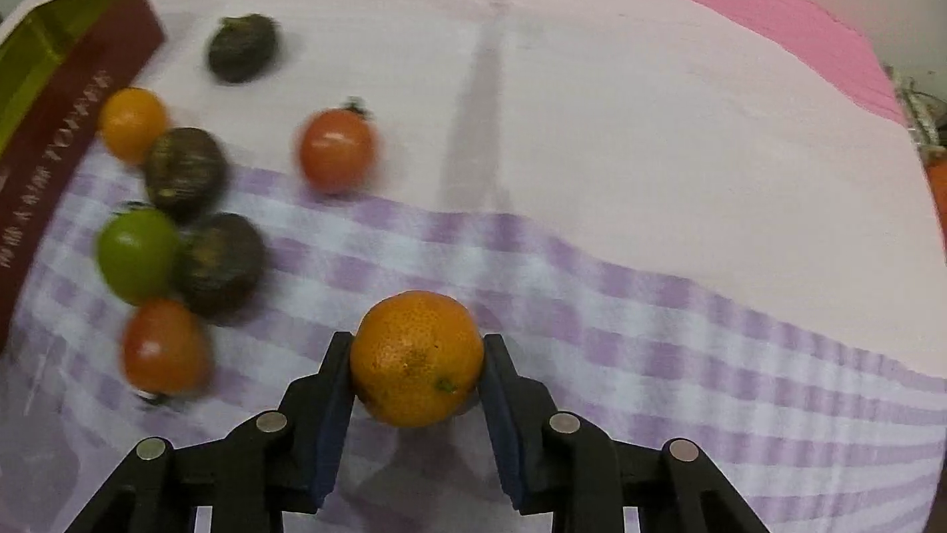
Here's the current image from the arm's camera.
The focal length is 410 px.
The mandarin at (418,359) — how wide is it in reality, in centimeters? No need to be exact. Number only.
3
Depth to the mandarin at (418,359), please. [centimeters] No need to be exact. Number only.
10
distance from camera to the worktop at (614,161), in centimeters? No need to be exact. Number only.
16
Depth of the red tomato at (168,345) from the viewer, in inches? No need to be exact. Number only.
4
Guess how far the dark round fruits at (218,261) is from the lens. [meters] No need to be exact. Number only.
0.12
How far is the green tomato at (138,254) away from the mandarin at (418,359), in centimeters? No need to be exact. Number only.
10
